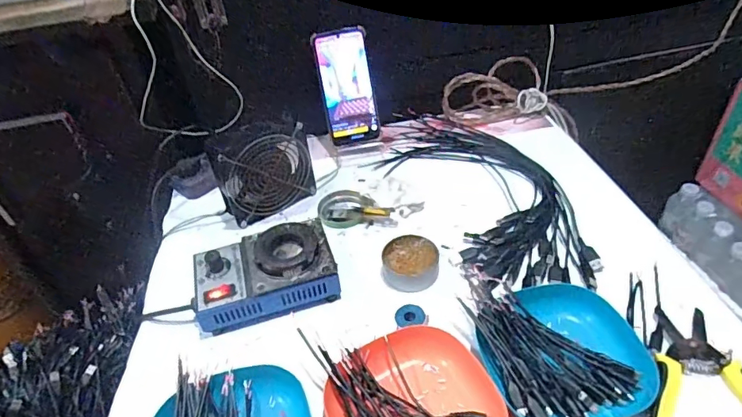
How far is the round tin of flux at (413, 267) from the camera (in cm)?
56.0
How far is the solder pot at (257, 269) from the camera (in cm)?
54.5
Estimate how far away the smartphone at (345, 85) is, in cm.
72.2
